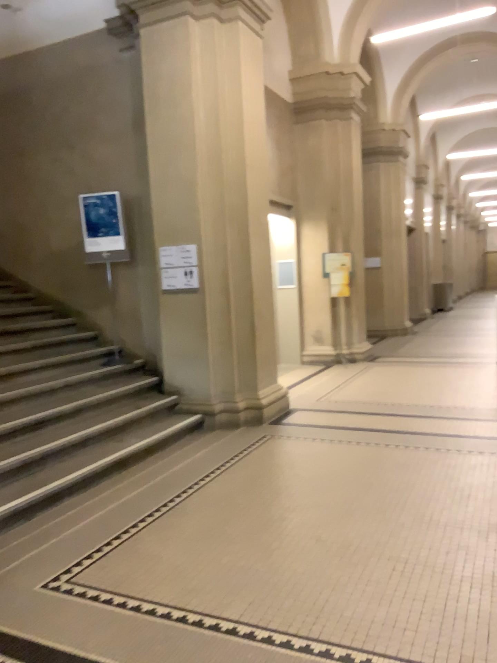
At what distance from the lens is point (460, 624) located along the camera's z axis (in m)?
2.25

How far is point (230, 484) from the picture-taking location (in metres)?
3.91

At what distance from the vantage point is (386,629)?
2234 mm

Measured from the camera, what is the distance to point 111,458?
4.21 m

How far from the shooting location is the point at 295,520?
129 inches

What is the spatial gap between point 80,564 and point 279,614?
1.13 m

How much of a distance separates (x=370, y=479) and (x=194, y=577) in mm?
1606

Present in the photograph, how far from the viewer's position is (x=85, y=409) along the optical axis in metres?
4.86

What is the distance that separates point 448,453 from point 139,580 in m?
2.63

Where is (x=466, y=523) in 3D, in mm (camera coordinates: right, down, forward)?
(1218, 1089, 3143)

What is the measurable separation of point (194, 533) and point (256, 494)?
631 mm

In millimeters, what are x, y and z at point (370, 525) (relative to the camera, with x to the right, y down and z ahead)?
(680, 1106, 3150)

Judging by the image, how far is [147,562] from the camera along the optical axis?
9.47 feet

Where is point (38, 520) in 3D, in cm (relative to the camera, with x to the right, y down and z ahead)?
(-129, 116, 341)

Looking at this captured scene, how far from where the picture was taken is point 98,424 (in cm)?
464

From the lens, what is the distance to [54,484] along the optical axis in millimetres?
3760
